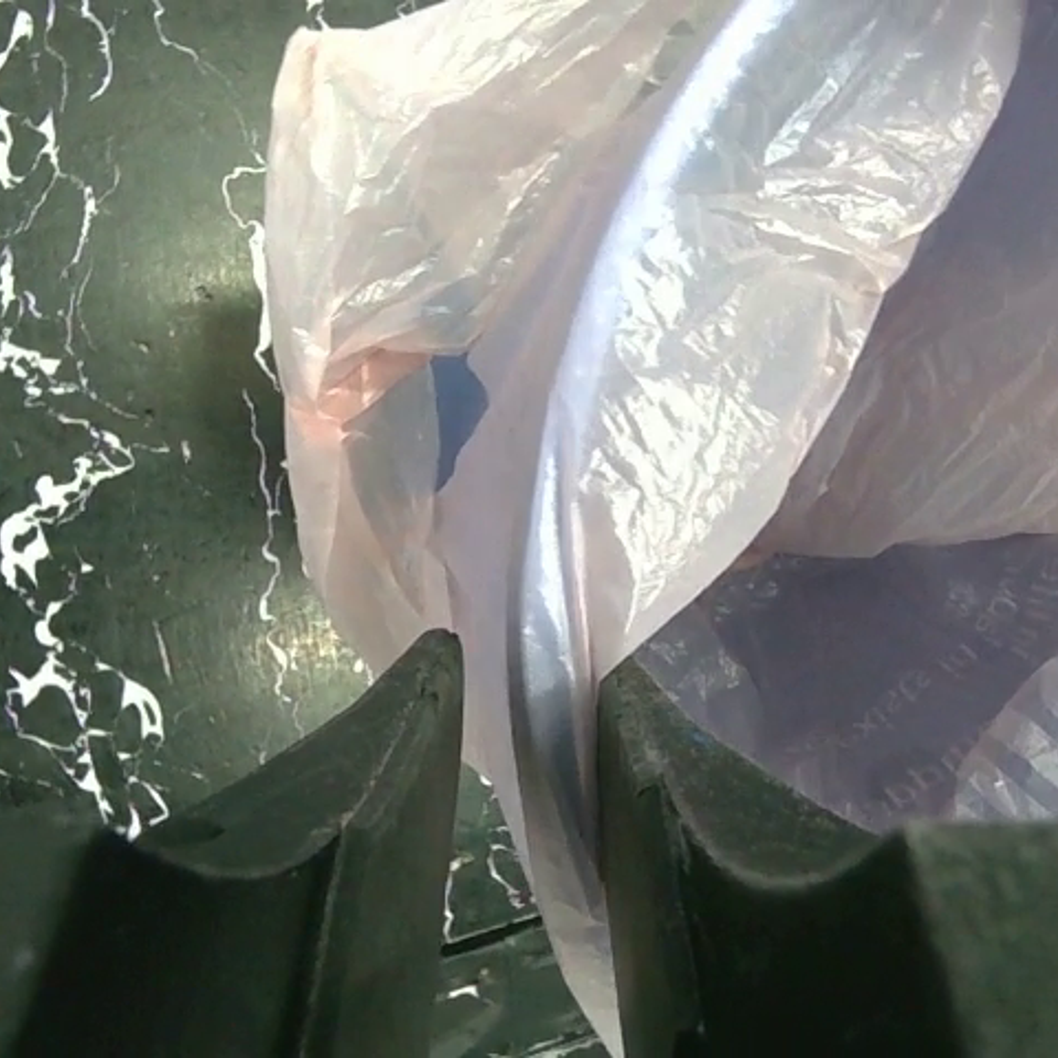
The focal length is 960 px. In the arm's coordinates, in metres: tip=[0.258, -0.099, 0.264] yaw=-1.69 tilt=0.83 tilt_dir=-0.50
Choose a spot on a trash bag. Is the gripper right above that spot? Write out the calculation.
Trash bag: pixel (783, 287)
Where the gripper would land: (520, 651)
Offset right in the picture ≈ 0.029 m
Offset up in the picture ≈ 0.054 m
Picture right, in the arm's axes = (cos(yaw), sin(yaw)) = (cos(-1.69), sin(-1.69)) = (-0.119, -0.993)
Picture up, in the arm's axes = (-sin(yaw), cos(yaw)) = (0.993, -0.119)
Move = offset right * picture right + offset up * picture up = 0.029 * (-0.119, -0.993) + 0.054 * (0.993, -0.119) = (0.050, -0.035) m
Target = tip + move = (0.258, -0.099) + (0.050, -0.035) = (0.308, -0.134) m
Distance to move = sqrt(0.050^2 + (-0.035)^2) = 0.061 m
Lined up (within 0.02 m)? 0.061 >= 0.02, so no
